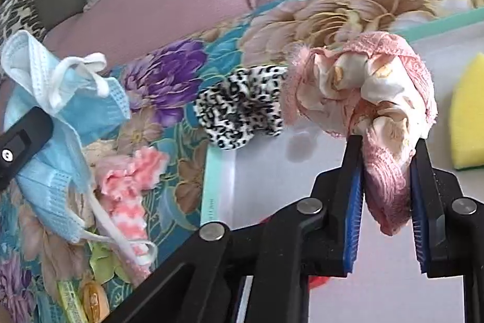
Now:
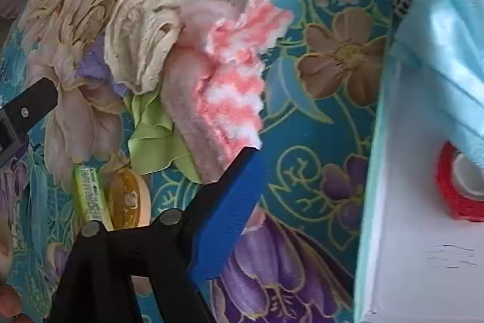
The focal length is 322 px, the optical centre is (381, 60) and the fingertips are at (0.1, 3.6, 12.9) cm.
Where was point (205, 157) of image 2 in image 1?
[127, 265]
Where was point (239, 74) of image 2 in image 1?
[127, 205]
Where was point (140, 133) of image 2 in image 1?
[95, 255]
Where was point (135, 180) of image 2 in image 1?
[95, 287]
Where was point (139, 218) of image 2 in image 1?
[99, 311]
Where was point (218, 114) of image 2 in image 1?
[120, 233]
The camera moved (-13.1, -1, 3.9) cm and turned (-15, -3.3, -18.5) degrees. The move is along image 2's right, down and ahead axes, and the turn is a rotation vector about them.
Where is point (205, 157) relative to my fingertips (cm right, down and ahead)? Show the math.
Same point in image 1: (127, 265)
Lens distortion: too large to triangulate
Depth by eye ≈ 16.1 cm
Right of the camera ≈ -10.3 cm
Down from the camera ≈ 5.6 cm
Offset = (right, down, depth) − fingertips = (-10.3, 5.6, 16.1) − (0.1, 3.6, 12.9) = (-10.4, 2.0, 3.2) cm
Between the fingers? no
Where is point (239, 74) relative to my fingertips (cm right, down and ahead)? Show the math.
Same point in image 1: (127, 205)
Lens distortion: too large to triangulate
Depth by eye ≈ 16.2 cm
Right of the camera ≈ -7.7 cm
Down from the camera ≈ 0.8 cm
Offset = (right, down, depth) − fingertips = (-7.7, 0.8, 16.2) − (0.1, 3.6, 12.9) = (-7.8, -2.8, 3.3) cm
Between the fingers? no
